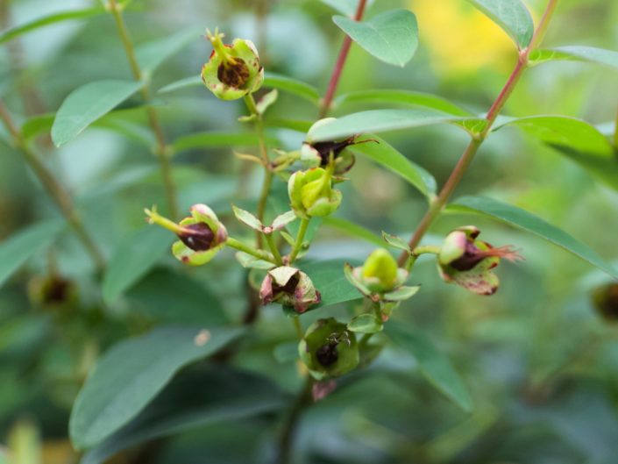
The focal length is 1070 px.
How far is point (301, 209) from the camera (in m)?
0.195
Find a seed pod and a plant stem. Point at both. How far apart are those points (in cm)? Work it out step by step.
Seed pod: pixel (194, 234), depth ≈ 19.4 cm
Plant stem: pixel (250, 250), depth ≈ 20.0 cm
Difference across the image ≈ 1.0 cm
Depth difference = 20.0 − 19.4 = 0.6 cm
Straight-line distance = √(difference across the image² + depth difference²) = √(1.0² + 0.6²) = 1.2 cm
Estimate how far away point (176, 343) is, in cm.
25.0
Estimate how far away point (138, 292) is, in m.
0.273
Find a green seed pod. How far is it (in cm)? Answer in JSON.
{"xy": [472, 260], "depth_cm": 19.5}
